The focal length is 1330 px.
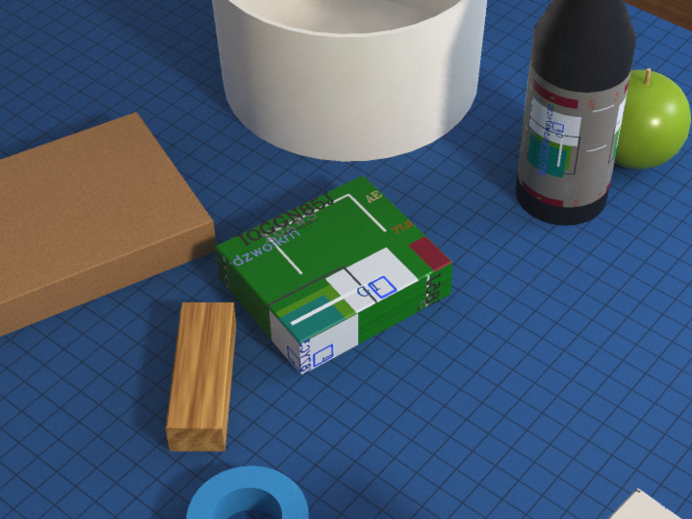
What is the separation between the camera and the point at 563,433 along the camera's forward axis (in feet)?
2.191

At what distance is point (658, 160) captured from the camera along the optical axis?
2.548 feet

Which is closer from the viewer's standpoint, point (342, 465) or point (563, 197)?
point (342, 465)

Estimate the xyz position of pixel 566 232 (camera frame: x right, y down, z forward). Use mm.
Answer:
(127, -15, 765)

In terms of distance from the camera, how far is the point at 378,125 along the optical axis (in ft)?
2.588

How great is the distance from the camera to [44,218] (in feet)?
2.435

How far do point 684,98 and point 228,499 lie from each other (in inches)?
14.15

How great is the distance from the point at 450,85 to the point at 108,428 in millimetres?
290

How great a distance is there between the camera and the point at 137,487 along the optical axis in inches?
25.56

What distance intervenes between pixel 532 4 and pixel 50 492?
1.570 ft

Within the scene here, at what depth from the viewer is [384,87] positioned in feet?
2.518

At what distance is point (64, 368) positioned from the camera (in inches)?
27.58

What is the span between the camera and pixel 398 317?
0.715 m

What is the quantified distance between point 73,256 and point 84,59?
0.675 ft

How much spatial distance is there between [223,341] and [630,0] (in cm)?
188.7

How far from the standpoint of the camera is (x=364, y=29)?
0.891m

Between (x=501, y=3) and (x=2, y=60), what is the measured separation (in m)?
0.338

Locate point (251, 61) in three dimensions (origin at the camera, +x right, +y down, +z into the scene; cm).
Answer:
(-5.5, -11.5, 78.0)

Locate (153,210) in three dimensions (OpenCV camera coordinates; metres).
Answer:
(-0.107, -0.028, 0.745)
